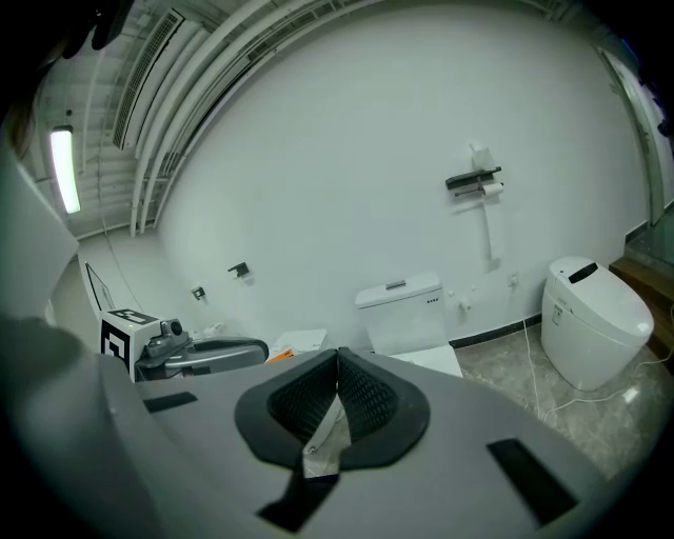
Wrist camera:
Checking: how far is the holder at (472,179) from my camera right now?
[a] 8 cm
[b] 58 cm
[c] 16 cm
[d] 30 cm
b
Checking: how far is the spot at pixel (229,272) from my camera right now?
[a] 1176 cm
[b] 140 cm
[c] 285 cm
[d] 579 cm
b
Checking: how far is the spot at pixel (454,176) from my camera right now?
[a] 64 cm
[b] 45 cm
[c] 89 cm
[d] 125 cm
a
